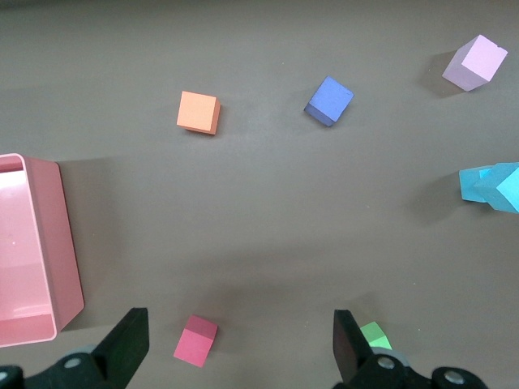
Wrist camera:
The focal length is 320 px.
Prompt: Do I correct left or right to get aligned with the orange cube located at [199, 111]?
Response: Left.

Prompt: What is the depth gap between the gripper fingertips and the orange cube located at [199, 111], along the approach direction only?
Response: ~15.6 in.

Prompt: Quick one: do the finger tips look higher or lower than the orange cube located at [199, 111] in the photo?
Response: Lower.

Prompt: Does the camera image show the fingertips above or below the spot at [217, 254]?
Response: Below.

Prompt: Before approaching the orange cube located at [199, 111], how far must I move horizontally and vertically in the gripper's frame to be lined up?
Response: Left: 3.9 in and up: 7.0 in.

